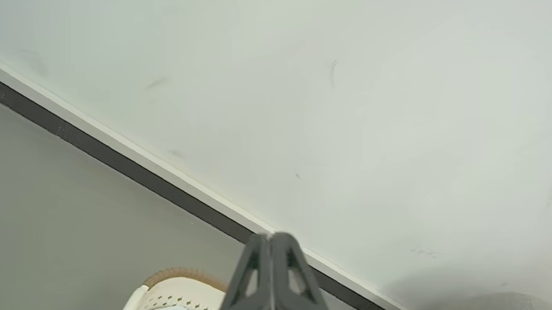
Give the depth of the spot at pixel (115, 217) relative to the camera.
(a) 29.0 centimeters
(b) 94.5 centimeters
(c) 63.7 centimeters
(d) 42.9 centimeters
(c)
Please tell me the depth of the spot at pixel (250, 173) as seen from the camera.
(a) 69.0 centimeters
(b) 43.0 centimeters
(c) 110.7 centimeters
(a)
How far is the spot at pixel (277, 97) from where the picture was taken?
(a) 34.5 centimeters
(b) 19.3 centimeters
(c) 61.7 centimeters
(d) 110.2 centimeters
(c)
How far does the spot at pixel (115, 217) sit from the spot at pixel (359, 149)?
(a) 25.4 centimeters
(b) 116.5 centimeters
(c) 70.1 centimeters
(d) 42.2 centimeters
(d)
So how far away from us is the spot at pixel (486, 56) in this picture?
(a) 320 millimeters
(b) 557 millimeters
(b)
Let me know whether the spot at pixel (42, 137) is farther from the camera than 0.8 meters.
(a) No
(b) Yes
(a)
